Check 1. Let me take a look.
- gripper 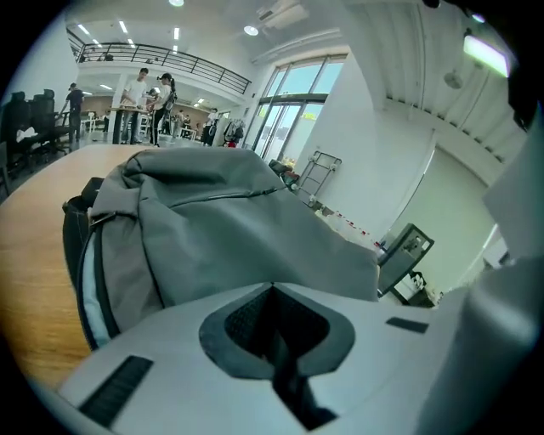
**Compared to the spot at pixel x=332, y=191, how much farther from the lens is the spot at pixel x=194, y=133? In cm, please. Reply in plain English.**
Compared with the spot at pixel x=332, y=191, the spot at pixel x=194, y=133 is farther from the lens by 373 centimetres.

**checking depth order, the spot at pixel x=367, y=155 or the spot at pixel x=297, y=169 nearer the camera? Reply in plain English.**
Depth-wise, of the spot at pixel x=367, y=155 and the spot at pixel x=297, y=169, the nearer is the spot at pixel x=367, y=155.

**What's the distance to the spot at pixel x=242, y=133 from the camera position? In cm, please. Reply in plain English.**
Along the camera's viewing axis, the spot at pixel x=242, y=133 is 468 centimetres out.

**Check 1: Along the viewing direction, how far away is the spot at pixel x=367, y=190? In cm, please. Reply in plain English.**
The scene depth at the spot at pixel x=367, y=190 is 187 centimetres.

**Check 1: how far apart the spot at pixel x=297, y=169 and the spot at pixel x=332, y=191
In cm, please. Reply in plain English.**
The distance of the spot at pixel x=297, y=169 from the spot at pixel x=332, y=191 is about 102 centimetres.

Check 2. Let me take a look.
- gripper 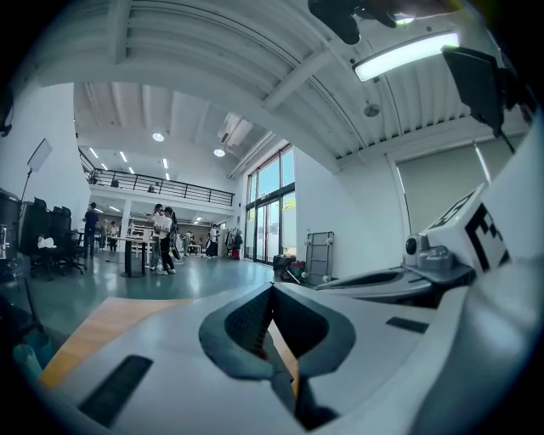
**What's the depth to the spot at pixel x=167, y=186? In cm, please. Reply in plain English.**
From where the picture was taken, the spot at pixel x=167, y=186 is about 497 centimetres away.

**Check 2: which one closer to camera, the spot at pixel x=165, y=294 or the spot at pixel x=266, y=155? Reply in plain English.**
When the spot at pixel x=165, y=294 and the spot at pixel x=266, y=155 are compared by distance to the camera, the closer is the spot at pixel x=165, y=294.

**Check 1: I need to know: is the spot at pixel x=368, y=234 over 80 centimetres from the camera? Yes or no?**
Yes

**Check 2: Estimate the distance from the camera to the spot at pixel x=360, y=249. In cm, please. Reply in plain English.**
By my estimate, the spot at pixel x=360, y=249 is 196 centimetres from the camera.

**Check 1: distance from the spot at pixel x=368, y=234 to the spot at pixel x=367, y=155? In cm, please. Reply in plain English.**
The actual distance between the spot at pixel x=368, y=234 and the spot at pixel x=367, y=155 is close to 140 centimetres.

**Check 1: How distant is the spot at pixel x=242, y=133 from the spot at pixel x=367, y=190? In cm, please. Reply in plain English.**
Measured in 3D, the distance from the spot at pixel x=367, y=190 to the spot at pixel x=242, y=133 is 501 centimetres.

